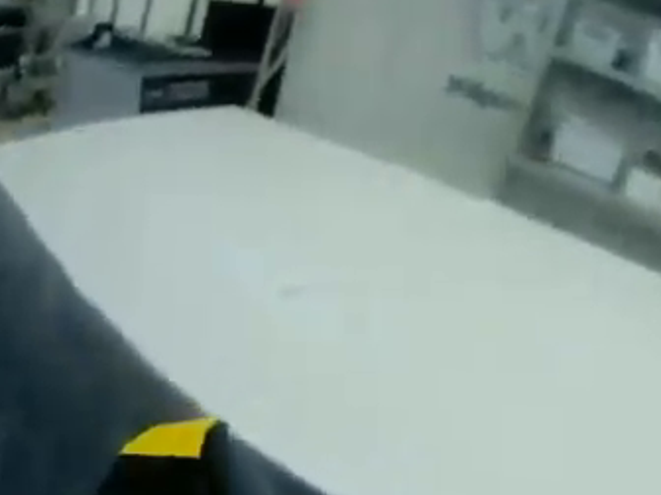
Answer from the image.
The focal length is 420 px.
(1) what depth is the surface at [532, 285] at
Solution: 53.1 cm.
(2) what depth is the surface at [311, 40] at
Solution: 267.8 cm.
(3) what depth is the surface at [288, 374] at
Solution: 32.1 cm.
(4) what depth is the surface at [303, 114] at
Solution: 288.3 cm.
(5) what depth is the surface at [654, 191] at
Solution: 162.0 cm.
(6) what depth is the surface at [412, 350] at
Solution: 37.3 cm.
